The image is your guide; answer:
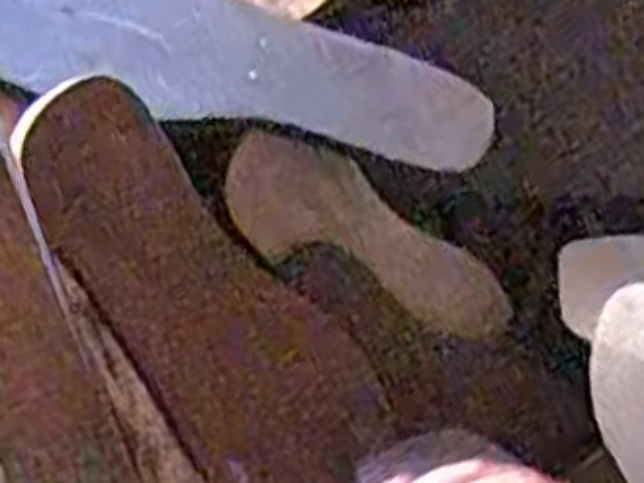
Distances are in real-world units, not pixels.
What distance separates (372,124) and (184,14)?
107 millimetres

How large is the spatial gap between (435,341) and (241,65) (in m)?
0.177

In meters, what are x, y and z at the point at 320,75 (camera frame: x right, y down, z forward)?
(-0.001, -0.082, 0.613)

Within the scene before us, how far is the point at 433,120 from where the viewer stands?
0.621m

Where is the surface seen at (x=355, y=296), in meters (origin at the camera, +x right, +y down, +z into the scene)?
(0.017, 0.028, 0.639)

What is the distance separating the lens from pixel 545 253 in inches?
26.87

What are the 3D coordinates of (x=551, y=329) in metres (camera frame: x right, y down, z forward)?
(0.122, 0.047, 0.677)

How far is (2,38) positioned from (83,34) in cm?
3.7

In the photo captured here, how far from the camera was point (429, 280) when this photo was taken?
2.140ft

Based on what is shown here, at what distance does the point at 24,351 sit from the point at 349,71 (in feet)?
0.713

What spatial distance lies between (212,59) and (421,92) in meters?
0.107

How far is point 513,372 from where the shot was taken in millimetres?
665

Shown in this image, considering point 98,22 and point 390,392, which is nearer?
point 98,22

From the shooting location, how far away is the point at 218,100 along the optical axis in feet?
1.915

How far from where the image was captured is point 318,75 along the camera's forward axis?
61.3 centimetres

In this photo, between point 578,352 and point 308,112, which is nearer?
point 308,112

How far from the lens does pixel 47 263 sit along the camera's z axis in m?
0.518

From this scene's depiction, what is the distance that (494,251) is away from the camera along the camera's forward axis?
670 millimetres

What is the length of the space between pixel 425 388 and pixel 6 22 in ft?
0.919

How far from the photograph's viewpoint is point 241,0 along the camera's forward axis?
63.1cm

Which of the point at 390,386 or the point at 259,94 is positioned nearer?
the point at 259,94
